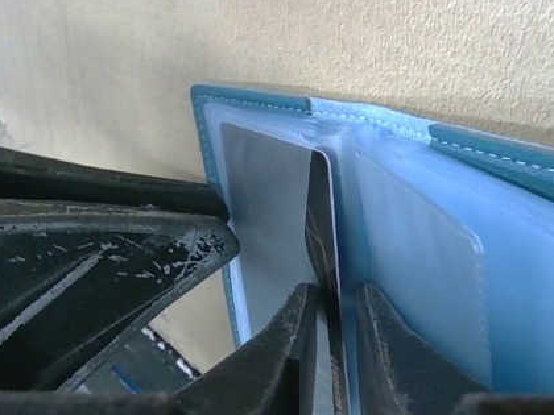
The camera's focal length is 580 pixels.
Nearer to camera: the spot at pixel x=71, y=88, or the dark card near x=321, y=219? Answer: the dark card near x=321, y=219
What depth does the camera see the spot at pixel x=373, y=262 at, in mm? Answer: 133 mm
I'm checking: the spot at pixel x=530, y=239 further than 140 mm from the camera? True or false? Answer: false
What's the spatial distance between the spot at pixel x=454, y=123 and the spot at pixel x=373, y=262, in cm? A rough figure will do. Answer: 4 cm
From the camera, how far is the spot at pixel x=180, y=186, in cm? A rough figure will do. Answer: 18 cm
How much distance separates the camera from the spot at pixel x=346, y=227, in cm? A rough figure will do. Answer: 14 cm
